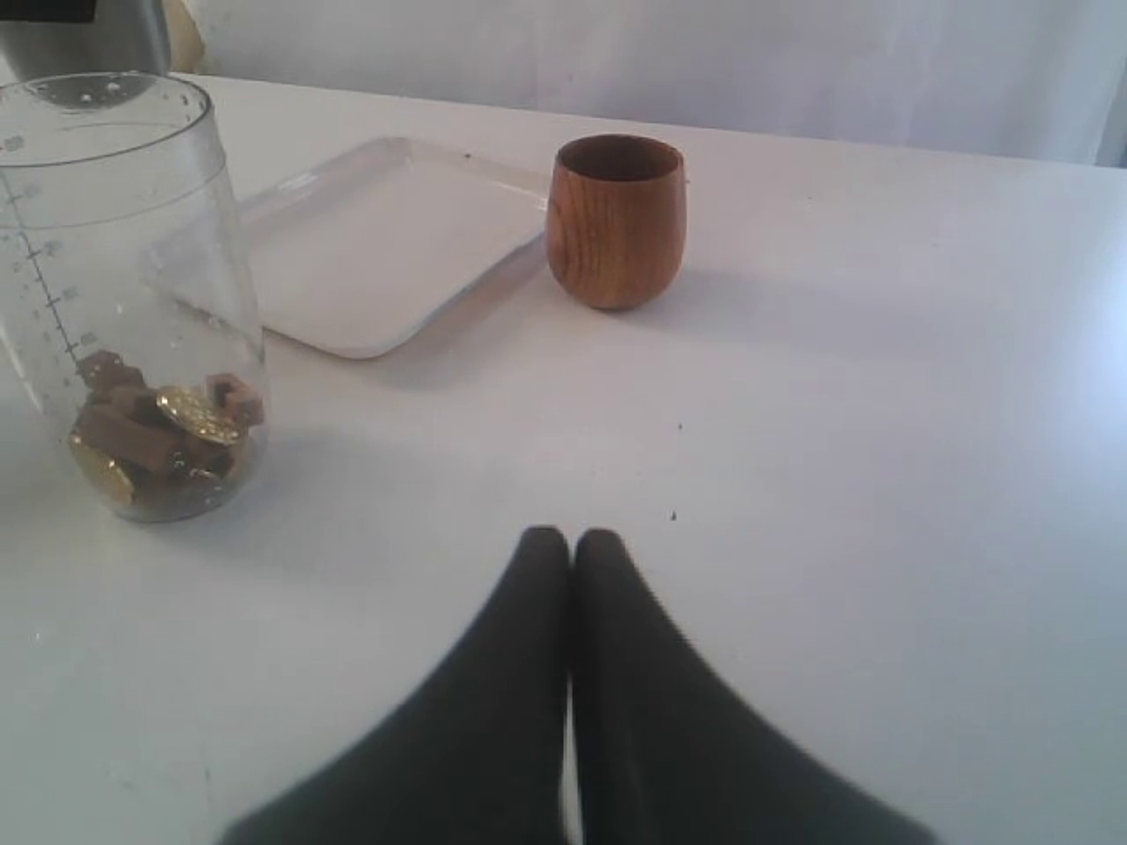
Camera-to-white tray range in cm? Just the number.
52.3
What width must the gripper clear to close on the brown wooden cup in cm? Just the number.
7.3
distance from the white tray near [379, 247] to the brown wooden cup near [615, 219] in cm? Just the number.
16.3
